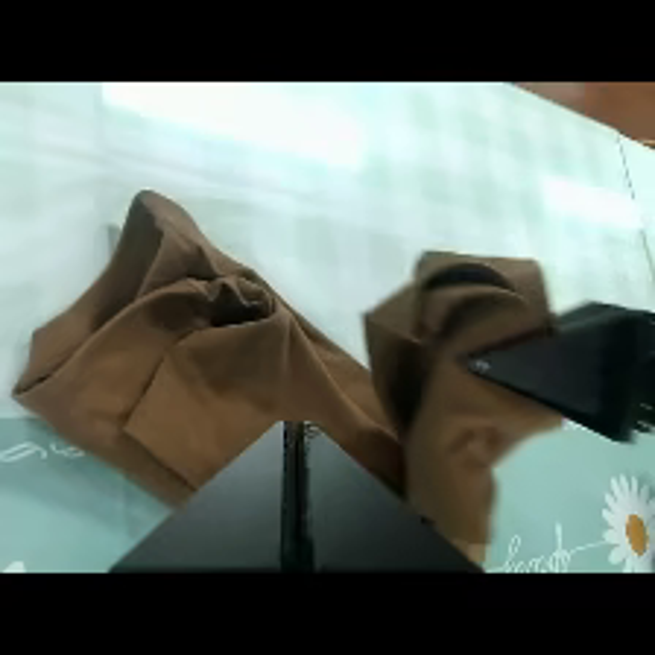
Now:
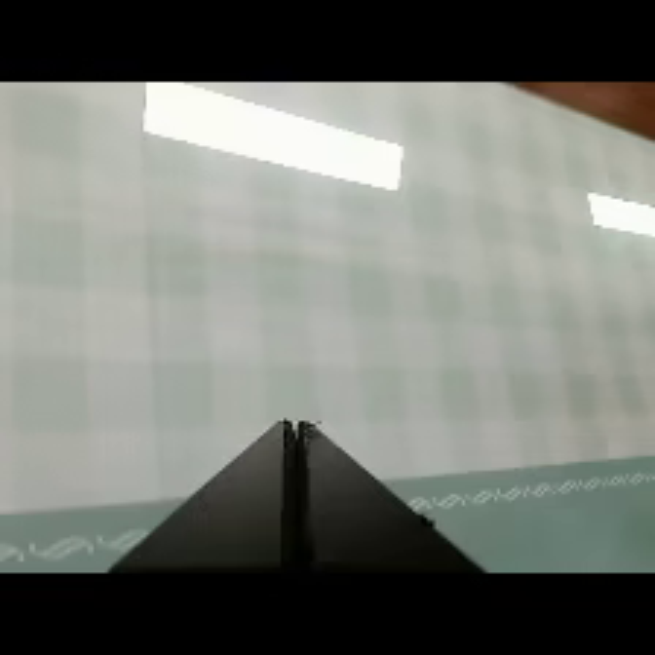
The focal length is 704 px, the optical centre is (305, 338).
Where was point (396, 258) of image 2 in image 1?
[344, 210]
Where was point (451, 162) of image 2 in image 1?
[401, 121]
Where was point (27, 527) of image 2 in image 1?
out of view
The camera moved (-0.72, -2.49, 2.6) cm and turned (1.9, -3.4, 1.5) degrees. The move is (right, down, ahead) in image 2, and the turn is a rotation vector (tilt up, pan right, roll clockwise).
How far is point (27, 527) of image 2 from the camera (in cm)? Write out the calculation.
Match in image 1: out of view, so can't triangulate
Depth by eye ≈ 35.8 cm
